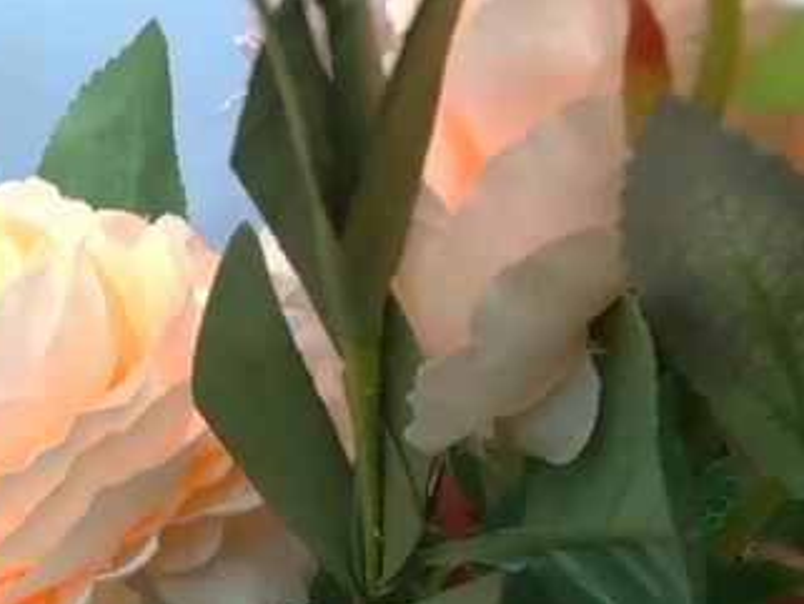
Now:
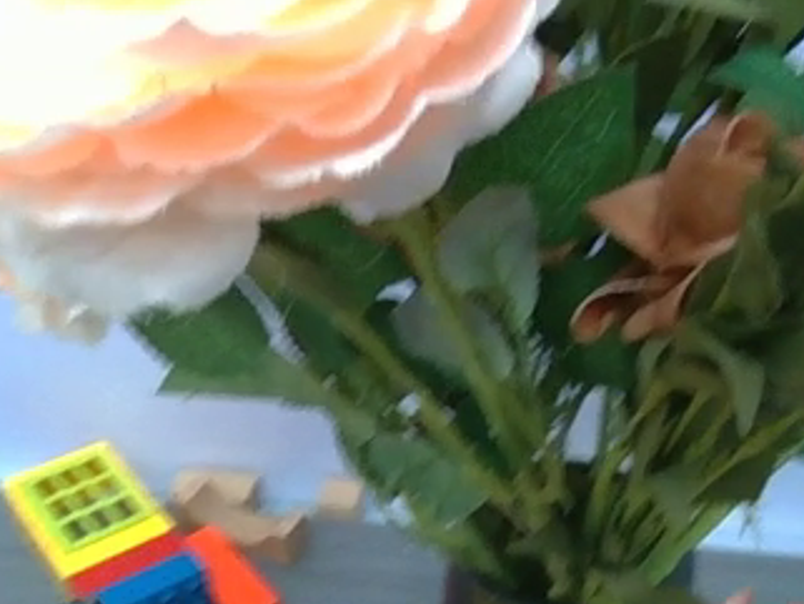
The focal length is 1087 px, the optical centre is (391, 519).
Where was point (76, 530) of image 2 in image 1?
out of view
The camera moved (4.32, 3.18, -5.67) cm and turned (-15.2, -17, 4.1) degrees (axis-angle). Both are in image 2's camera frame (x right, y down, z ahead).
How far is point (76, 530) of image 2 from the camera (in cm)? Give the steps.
Same point in image 1: out of view, so can't triangulate
Depth ≈ 59.8 cm
